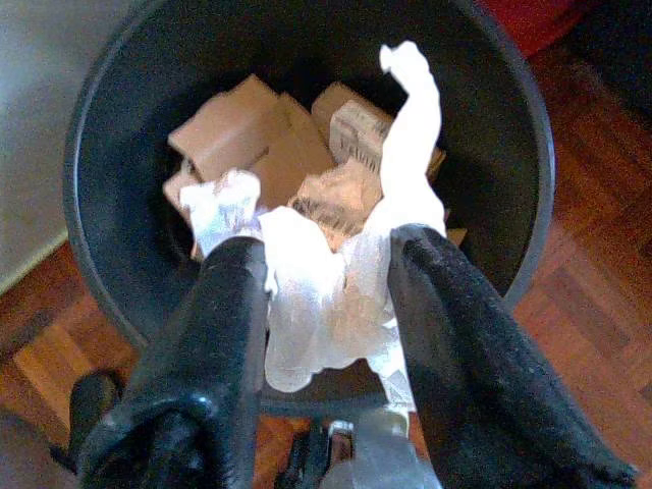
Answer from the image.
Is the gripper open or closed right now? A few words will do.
Open, with jaws apart
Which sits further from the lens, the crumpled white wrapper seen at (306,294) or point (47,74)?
point (47,74)
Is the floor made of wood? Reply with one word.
Yes
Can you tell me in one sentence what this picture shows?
A gripper with two black fingers is over a dark round bin containing brown cardboard pieces, with crumpled white material at its fingertips.
